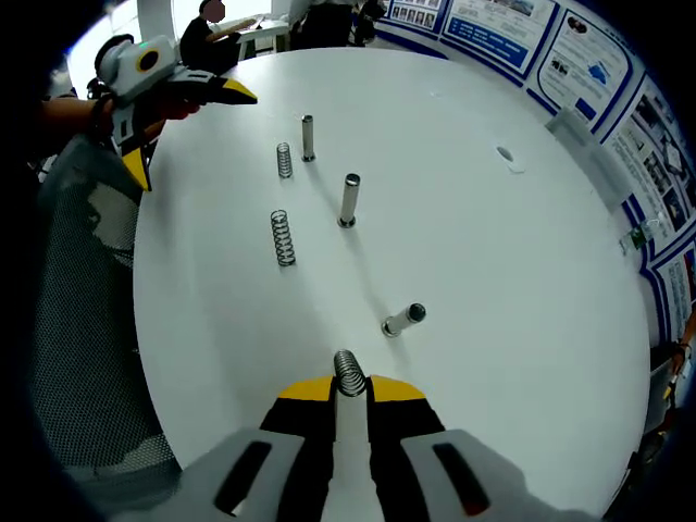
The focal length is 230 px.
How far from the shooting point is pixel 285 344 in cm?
16.8

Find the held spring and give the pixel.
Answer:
(349, 372)

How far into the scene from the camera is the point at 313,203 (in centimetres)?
22.1

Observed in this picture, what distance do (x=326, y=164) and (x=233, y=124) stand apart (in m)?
0.190

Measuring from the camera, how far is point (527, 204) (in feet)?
0.892

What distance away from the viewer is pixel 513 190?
279 millimetres

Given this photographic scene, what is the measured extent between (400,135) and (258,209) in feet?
0.738

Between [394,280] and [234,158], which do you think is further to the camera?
[234,158]

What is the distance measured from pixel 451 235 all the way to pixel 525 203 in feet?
0.601

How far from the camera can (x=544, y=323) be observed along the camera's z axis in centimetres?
19.7

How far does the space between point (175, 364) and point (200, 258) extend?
104 mm

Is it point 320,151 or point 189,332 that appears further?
point 320,151

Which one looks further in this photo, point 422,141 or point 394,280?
point 422,141

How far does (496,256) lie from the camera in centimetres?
22.3

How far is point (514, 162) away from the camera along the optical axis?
1.042 feet

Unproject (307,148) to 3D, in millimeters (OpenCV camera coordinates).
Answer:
(-50, -135, 229)

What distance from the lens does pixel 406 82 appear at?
1.303ft

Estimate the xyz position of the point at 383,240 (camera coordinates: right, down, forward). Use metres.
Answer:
(0.029, -0.026, 0.213)
